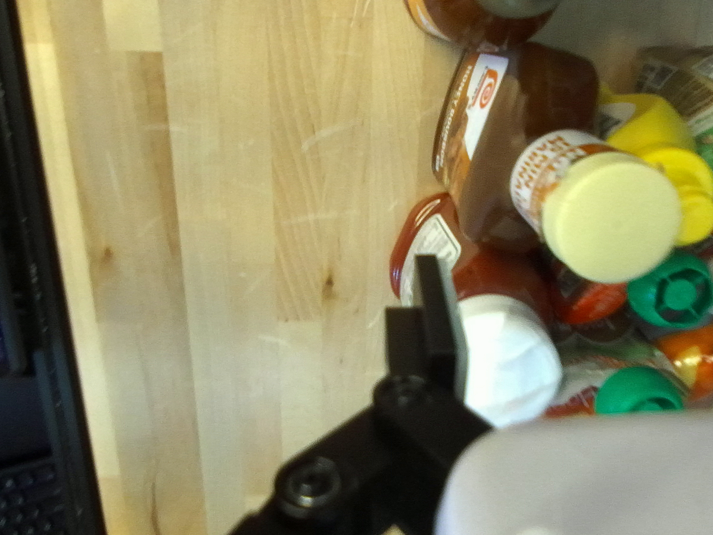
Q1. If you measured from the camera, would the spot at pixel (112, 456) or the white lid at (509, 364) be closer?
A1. the white lid at (509, 364)

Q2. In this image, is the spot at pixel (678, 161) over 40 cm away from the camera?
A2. no

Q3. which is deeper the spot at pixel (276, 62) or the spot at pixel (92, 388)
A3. the spot at pixel (92, 388)

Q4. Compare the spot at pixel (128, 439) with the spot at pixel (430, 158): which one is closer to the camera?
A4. the spot at pixel (430, 158)

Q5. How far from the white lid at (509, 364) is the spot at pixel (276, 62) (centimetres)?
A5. 20.7 cm

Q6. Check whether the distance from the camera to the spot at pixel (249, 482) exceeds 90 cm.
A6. no

